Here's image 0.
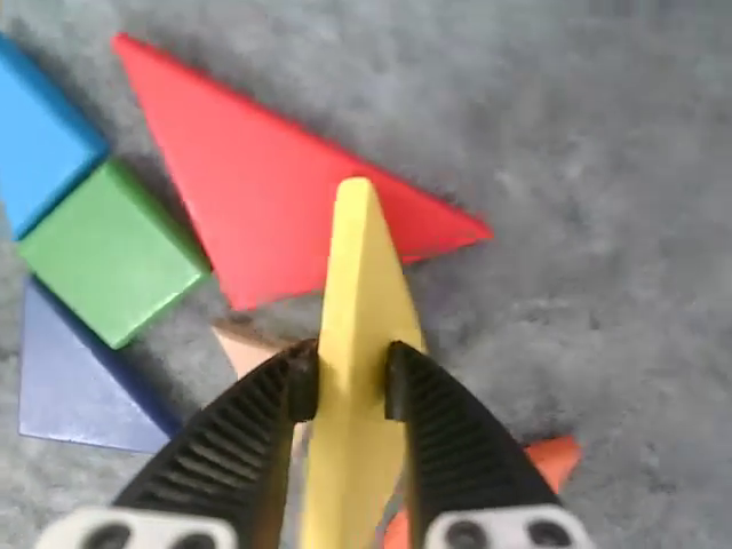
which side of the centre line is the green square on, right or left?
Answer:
left
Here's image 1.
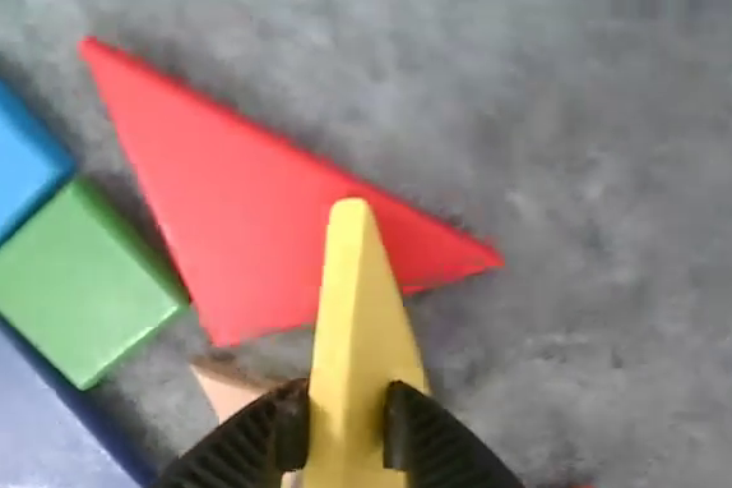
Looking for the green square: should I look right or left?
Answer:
left
